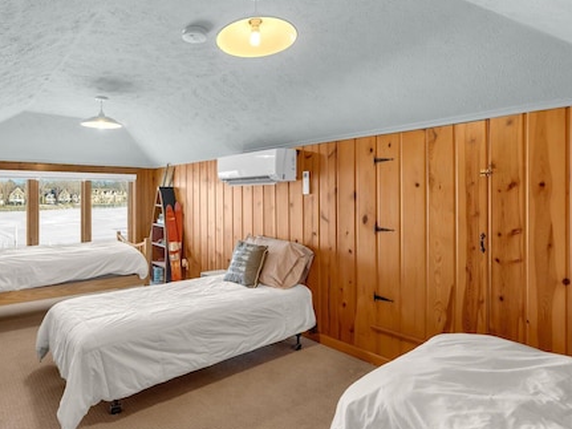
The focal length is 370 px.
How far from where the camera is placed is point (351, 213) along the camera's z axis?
341 cm

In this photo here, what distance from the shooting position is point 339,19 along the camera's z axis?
7.00 feet

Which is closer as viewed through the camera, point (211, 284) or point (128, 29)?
point (128, 29)

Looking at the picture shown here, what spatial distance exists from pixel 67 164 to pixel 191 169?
2013 mm

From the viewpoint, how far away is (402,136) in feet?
10.00

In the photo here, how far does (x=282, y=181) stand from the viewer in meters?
3.83

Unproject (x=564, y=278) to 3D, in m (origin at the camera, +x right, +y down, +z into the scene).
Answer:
(1.63, 0.38, 2.40)

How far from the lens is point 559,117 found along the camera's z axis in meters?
2.37

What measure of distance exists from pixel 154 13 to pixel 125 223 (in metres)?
4.80

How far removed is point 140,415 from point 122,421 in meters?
0.11

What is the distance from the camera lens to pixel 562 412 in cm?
145

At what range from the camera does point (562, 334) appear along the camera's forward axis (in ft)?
7.95

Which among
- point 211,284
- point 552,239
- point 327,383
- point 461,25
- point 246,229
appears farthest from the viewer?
point 246,229

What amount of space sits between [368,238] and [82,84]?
3.01 meters

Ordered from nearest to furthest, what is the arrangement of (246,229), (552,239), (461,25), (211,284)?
1. (461,25)
2. (552,239)
3. (211,284)
4. (246,229)

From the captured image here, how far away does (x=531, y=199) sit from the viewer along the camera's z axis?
2481 mm

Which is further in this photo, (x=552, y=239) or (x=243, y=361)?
(x=243, y=361)

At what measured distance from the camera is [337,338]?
3574 mm

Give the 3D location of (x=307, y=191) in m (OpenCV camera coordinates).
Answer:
(0.19, -0.23, 3.73)

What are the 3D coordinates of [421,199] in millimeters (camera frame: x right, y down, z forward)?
(1019, -113, 2963)

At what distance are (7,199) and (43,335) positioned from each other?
346 centimetres

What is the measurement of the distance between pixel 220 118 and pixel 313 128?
1.00 meters

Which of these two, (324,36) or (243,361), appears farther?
(243,361)
